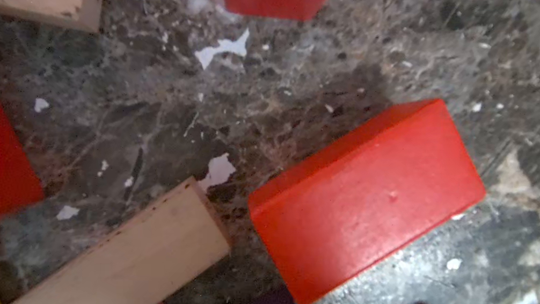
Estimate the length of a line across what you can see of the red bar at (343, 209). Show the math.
True span ≈ 5.9 cm
Endpoints: (270, 254), (461, 138)
Apparent span = sqrt((461 - 270)^2 + (254 - 138)^2) = 223 px
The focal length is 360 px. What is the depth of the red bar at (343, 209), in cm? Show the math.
Distance = focal length * true span / apparent span = 360 * 5.9 / 223 = 9.5 cm
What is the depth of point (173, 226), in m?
0.108
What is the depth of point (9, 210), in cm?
10.1
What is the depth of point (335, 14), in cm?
12.1
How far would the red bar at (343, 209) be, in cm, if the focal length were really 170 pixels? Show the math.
Distance = focal length * true span / apparent span = 170 * 5.9 / 223 = 4.5 cm
